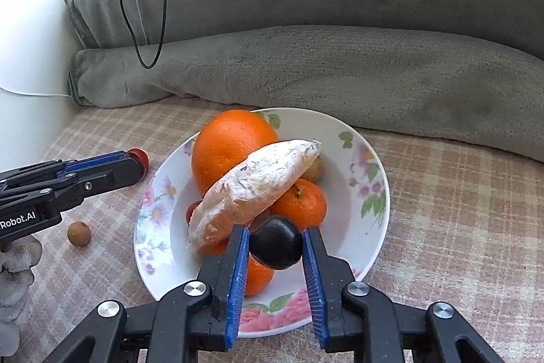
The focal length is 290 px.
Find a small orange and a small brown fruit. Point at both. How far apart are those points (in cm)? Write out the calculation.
Small orange: at (233, 134), depth ≈ 18.1 cm
Small brown fruit: at (79, 232), depth ≈ 22.4 cm
Gap across the image ≈ 18.4 cm
Depth gap = 22.4 − 18.1 = 4.3 cm
Total distance = √(gap across the image² + depth gap²) = √(18.4² + 4.3²) = 18.9 cm
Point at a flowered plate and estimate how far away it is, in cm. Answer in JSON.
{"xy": [353, 184], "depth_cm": 18.6}
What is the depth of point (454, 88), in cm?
19.0
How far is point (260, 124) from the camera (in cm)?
19.3
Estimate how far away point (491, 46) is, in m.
0.17
